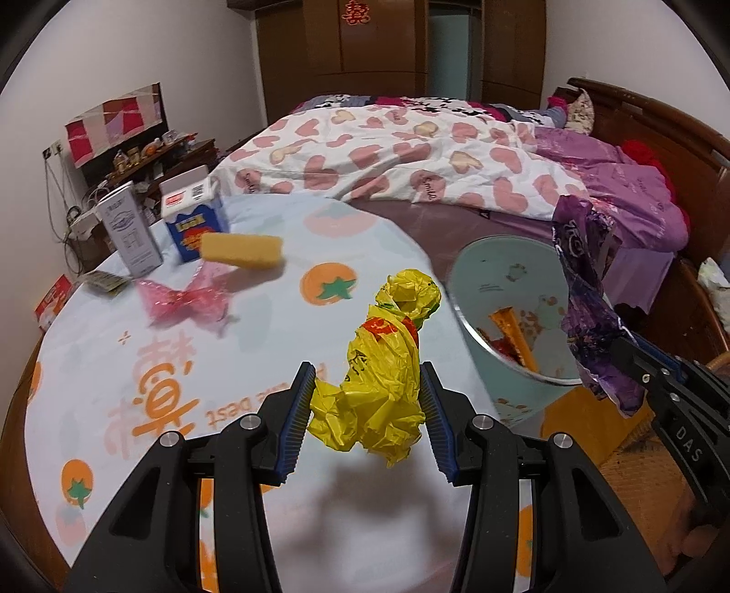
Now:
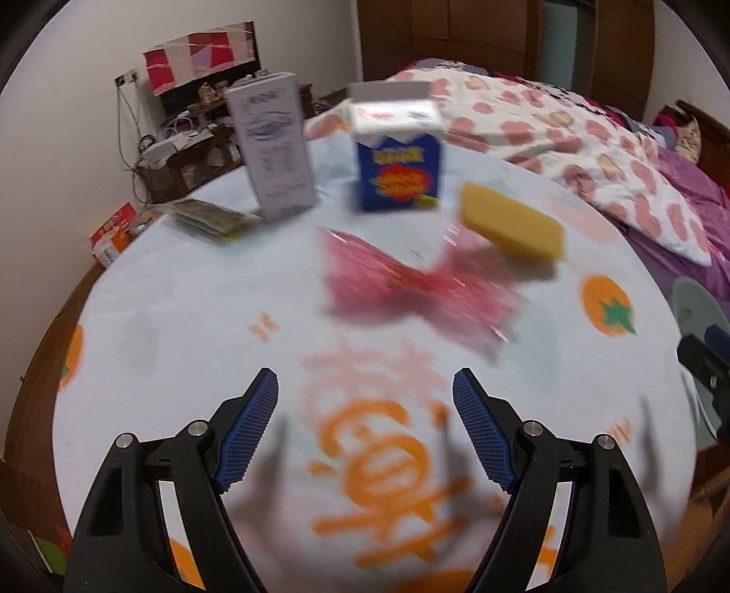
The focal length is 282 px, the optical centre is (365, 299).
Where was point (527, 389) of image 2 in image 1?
[238, 349]
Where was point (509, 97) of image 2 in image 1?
[374, 122]
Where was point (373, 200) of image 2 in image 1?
[186, 254]
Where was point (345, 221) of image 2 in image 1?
[169, 271]
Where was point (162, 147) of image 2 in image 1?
[86, 219]
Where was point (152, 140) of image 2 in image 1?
[77, 212]
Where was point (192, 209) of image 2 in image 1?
[96, 278]
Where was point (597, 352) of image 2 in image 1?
[303, 319]
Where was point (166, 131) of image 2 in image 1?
[89, 202]
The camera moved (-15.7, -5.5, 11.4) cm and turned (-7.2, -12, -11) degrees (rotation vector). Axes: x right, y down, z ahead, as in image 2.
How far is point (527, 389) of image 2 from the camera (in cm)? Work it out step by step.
In image 1: (238, 349)
Lens distortion: too large to triangulate
Depth ≈ 13.5 cm
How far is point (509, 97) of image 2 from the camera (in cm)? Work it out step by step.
In image 1: (374, 122)
Lens distortion: too large to triangulate
Depth ≈ 73.5 cm
